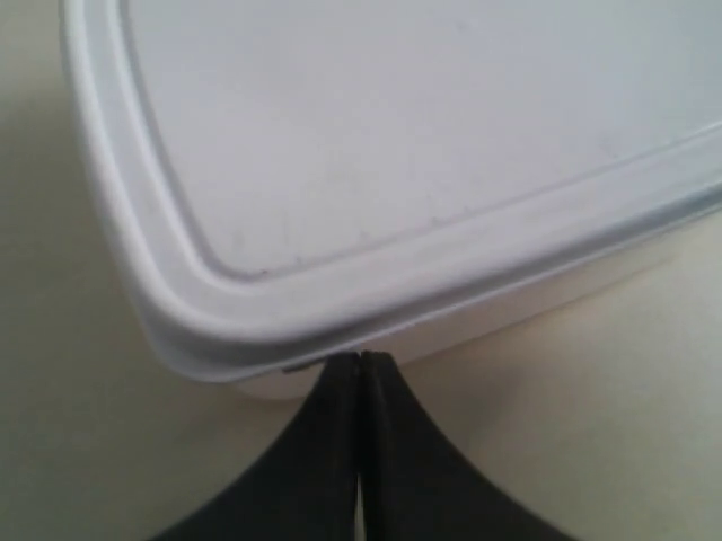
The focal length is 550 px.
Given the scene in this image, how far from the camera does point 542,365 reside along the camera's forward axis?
0.162 meters

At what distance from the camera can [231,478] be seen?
14.5cm

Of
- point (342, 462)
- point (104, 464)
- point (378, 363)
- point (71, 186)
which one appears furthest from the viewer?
point (71, 186)

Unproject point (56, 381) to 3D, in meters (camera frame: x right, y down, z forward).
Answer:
(-0.083, 0.038, 0.155)

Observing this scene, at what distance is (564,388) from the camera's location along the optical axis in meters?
0.159

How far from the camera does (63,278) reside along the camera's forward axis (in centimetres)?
17.0

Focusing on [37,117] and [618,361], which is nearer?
[618,361]

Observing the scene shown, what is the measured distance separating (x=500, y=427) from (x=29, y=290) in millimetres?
142

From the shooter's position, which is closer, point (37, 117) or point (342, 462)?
point (342, 462)

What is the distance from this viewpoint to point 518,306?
0.168 meters

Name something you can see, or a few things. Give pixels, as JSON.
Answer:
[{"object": "lid", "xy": [429, 135]}]

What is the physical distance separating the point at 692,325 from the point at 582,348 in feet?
0.118

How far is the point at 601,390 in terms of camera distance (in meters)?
0.159

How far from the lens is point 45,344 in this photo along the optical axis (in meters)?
0.160

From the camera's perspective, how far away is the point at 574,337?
16.7 centimetres

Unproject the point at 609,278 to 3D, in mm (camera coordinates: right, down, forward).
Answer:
(79, 11, 177)

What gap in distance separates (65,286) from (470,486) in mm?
143

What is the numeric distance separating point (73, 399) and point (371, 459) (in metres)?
0.101
